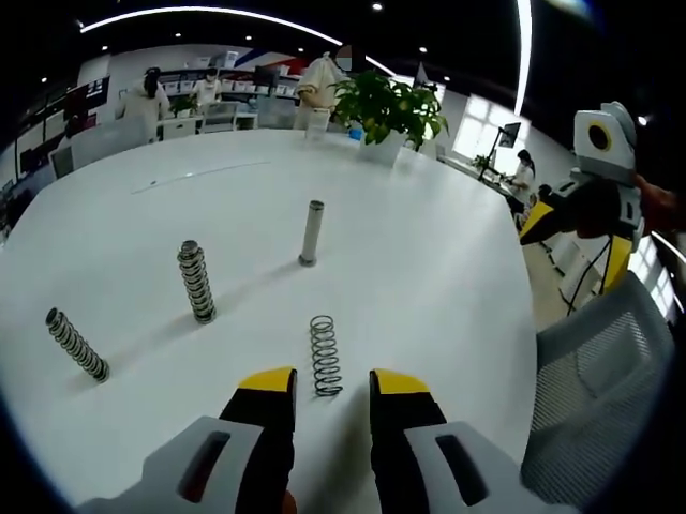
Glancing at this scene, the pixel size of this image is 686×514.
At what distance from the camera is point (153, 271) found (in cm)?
15.1

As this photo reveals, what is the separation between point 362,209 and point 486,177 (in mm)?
3027

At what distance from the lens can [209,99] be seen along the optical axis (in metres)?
2.616

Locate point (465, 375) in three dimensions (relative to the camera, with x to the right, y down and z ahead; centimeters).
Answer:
(9.9, 8.3, 14.0)

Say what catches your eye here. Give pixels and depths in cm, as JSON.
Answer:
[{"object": "bare pin", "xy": [313, 232], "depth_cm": 18.5}, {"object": "desk", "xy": [429, 268], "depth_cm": 24.6}]

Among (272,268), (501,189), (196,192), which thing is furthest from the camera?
(501,189)

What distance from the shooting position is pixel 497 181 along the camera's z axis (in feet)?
7.541

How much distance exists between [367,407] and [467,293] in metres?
0.177

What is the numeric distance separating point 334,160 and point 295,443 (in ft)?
2.069

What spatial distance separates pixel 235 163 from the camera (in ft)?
1.360

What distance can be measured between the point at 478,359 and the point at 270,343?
167mm

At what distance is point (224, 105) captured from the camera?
1966mm

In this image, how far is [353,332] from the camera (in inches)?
6.16

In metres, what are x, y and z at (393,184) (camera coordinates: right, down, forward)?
(0.134, -0.197, 0.503)

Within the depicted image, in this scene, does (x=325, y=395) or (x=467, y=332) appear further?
(x=467, y=332)

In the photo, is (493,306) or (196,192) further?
(196,192)

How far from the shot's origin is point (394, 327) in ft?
0.552

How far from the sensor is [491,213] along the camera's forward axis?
1.992 ft
